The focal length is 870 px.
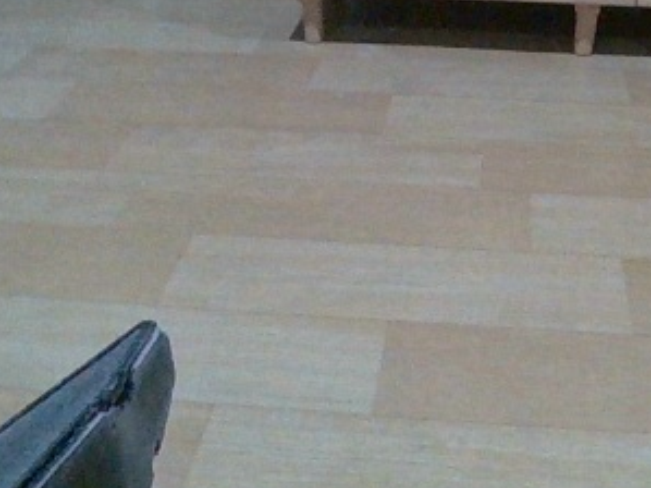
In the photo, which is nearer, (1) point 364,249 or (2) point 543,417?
(2) point 543,417

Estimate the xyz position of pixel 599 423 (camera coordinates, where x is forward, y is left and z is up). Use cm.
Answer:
(75.6, -24.2, -15.9)

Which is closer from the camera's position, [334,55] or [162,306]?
[162,306]

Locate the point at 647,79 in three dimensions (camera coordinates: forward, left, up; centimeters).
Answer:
(129.6, -50.3, 25.6)

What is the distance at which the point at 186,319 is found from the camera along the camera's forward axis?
91.0 cm

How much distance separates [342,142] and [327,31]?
1.292 feet

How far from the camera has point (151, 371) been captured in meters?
0.100

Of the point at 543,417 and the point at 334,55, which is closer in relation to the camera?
the point at 543,417

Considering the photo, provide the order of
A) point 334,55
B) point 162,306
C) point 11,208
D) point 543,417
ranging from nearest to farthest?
1. point 543,417
2. point 162,306
3. point 11,208
4. point 334,55

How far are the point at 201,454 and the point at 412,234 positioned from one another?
0.362 metres

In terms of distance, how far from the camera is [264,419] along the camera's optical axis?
0.791 m

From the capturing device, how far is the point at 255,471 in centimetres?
74.9

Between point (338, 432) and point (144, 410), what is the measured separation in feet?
2.264

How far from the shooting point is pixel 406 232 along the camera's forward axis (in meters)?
1.005

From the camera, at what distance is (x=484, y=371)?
2.690ft

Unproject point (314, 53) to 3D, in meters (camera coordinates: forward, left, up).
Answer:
(1.428, 0.017, 0.314)

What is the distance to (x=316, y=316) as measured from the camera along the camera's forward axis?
2.949 feet

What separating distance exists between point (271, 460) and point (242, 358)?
0.425 ft

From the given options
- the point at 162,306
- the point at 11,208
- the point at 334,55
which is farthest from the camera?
the point at 334,55

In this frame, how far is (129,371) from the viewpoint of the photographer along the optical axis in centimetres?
9.4

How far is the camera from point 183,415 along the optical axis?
80.3cm

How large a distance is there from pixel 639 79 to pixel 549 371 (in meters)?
0.673

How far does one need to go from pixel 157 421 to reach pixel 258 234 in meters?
0.919
